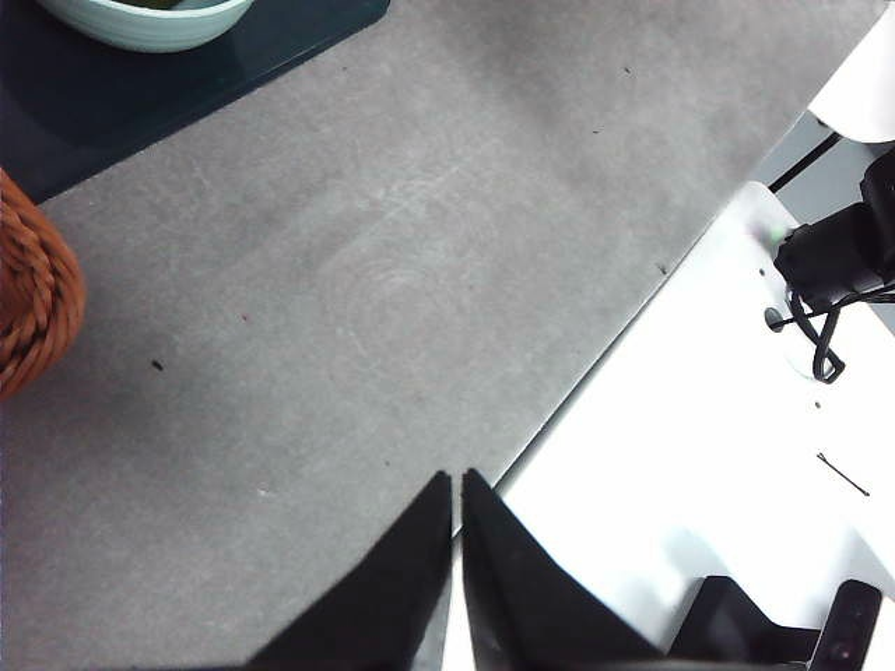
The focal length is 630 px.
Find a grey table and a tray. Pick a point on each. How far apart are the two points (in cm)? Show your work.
Grey table: at (378, 278), depth ≈ 33.6 cm
Tray: at (86, 99), depth ≈ 29.4 cm
Difference across the image ≈ 15.1 cm
Depth difference = 33.6 - 29.4 = 4.2 cm
Straight-line distance = √(difference across the image² + depth difference²) = √(15.1² + 4.2²) = 15.7 cm
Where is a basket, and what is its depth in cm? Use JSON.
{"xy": [27, 294], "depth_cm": 21.1}
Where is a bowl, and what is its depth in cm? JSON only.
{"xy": [146, 21], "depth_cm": 28.3}
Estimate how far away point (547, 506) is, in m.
0.343
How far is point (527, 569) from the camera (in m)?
0.084
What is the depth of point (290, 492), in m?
0.286
